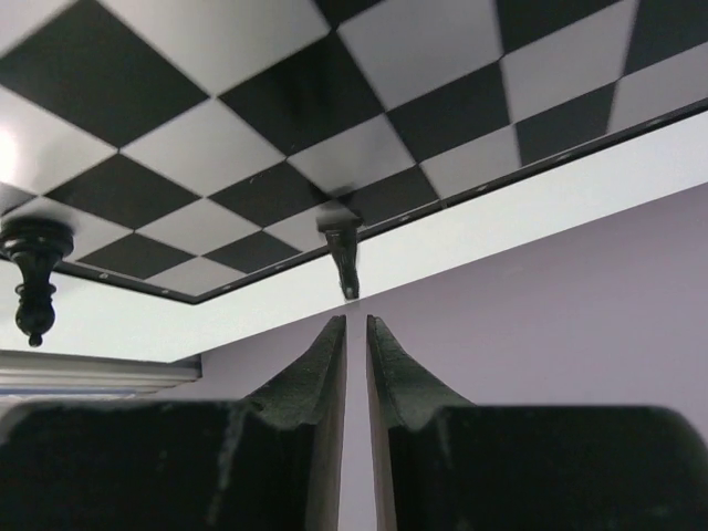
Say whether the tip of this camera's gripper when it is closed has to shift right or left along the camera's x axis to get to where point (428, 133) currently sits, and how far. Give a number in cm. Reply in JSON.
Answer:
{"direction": "right", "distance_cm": 2.3}

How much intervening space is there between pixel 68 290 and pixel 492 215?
0.226 meters

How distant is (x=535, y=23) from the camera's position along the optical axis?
101 mm

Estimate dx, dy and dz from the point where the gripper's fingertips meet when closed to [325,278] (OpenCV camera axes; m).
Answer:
(-0.020, -0.010, 0.125)

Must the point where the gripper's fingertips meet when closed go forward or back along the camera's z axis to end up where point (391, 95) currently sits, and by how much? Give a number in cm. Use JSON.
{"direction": "back", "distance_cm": 3.5}

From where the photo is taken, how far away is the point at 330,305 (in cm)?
33.6

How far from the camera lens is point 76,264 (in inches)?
6.49

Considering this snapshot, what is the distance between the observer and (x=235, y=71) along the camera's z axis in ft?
0.317

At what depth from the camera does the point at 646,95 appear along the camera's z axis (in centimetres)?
13.9

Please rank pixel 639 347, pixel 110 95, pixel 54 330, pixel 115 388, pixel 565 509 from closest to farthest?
pixel 565 509
pixel 110 95
pixel 54 330
pixel 639 347
pixel 115 388

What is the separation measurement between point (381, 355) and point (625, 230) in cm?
31.9

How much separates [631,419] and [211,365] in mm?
498

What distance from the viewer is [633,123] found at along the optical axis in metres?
0.153

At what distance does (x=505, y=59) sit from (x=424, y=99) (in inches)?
0.88

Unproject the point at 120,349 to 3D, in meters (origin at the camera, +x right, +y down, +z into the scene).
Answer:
(-0.186, 0.063, 0.334)

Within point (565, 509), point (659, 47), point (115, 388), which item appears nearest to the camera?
point (565, 509)

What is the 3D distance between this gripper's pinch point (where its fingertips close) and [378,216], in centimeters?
5.1

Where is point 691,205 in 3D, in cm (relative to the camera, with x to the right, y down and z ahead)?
(25.1, -4.8, 32.3)

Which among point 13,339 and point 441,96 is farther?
point 13,339

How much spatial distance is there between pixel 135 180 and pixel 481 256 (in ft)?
0.759

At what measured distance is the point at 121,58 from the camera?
8.7 centimetres

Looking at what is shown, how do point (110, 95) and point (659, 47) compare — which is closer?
point (110, 95)

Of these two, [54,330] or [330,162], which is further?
[54,330]

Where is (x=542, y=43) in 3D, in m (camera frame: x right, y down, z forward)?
(0.046, -0.056, 0.107)

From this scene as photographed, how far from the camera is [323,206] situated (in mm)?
163

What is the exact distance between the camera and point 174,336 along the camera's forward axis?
335mm

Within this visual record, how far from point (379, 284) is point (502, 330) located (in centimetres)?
12.3
